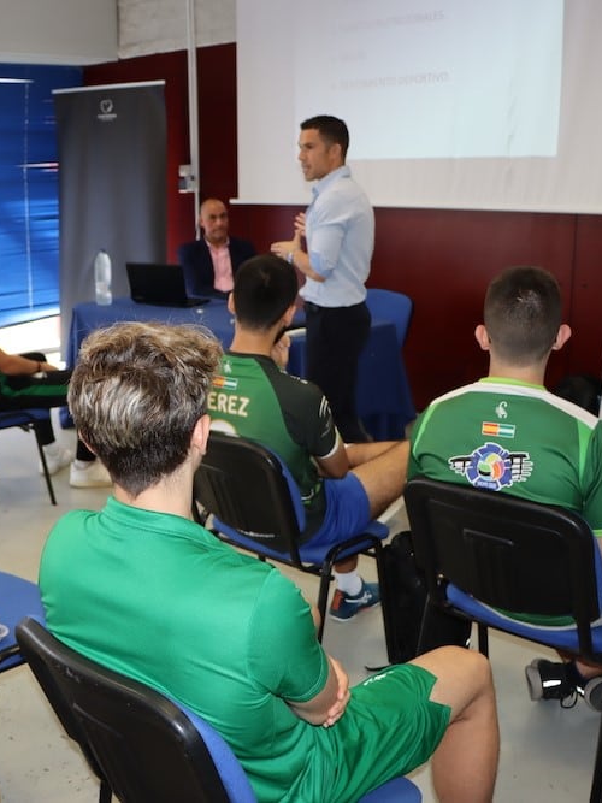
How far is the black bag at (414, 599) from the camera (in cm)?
252.3
